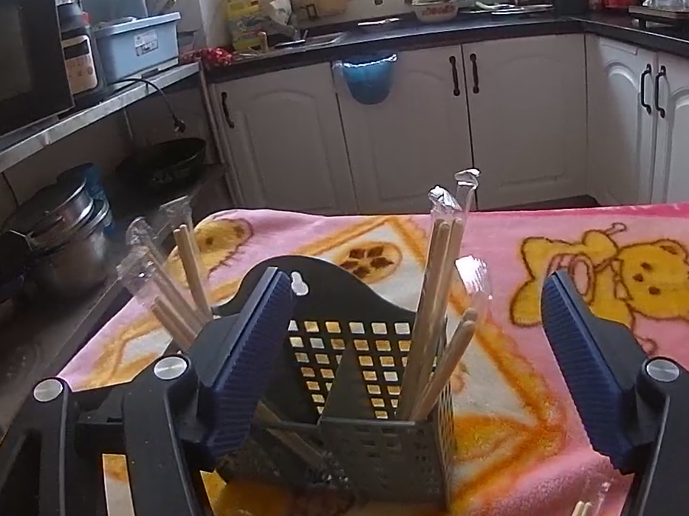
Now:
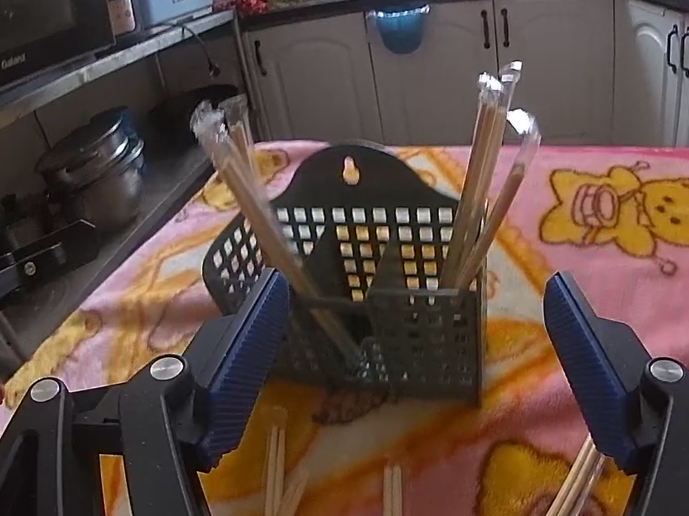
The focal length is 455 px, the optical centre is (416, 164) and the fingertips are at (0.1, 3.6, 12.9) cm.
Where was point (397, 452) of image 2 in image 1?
out of view
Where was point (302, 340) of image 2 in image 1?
[261, 451]
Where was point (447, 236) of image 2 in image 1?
[406, 348]
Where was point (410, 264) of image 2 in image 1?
[369, 372]
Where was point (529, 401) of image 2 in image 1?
[500, 506]
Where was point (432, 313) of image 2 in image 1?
[390, 438]
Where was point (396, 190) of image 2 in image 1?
[349, 305]
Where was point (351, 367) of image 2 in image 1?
[314, 475]
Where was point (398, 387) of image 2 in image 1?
[364, 493]
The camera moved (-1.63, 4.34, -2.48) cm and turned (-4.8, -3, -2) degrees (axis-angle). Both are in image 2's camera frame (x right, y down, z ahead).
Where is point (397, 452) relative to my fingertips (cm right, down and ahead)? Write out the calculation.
Same point in image 1: out of view, so can't triangulate
Estimated depth ≈ 24.5 cm
Right of the camera ≈ -1.2 cm
Down from the camera ≈ 18.2 cm
From the fingertips = (right, down, depth) - fingertips = (-1.2, 18.2, 24.5) - (0.1, 3.6, 12.9) = (-1.3, 14.6, 11.6) cm
Between the fingers? no
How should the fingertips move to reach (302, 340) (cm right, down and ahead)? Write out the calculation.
Same point in image 1: (261, 451)
Lens distortion: too large to triangulate
Estimated depth ≈ 27.8 cm
Right of the camera ≈ -7.5 cm
Down from the camera ≈ 11.6 cm
From the fingertips = (right, down, depth) - fingertips = (-7.5, 11.6, 27.8) - (0.1, 3.6, 12.9) = (-7.6, 8.0, 14.9) cm
Between the fingers? no
